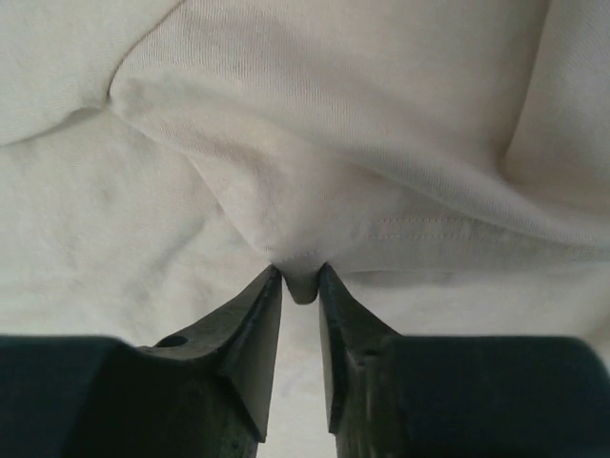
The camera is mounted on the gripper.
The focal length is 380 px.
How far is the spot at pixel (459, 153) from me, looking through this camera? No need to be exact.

about 5 inches

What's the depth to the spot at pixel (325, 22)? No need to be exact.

about 4 inches

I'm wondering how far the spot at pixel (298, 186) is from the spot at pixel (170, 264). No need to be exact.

about 3 inches

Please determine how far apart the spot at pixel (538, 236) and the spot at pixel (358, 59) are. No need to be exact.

about 3 inches

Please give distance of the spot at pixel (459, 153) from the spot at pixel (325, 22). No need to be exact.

about 2 inches

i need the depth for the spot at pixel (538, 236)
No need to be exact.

about 5 inches

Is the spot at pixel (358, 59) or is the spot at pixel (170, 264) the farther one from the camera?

the spot at pixel (170, 264)

